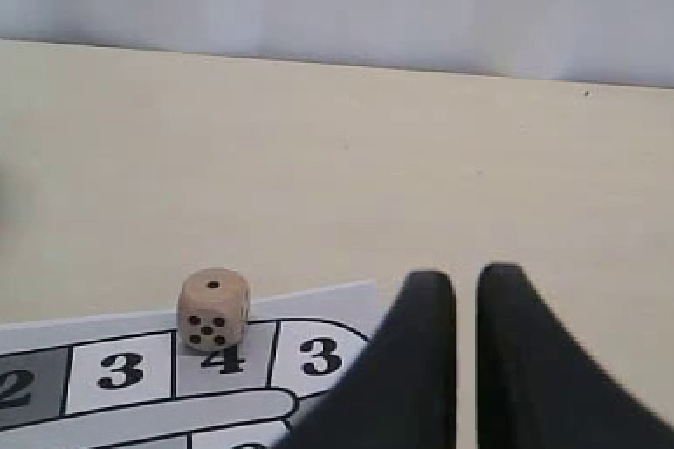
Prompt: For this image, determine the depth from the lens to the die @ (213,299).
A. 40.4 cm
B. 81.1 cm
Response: A

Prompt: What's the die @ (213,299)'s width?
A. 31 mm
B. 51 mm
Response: A

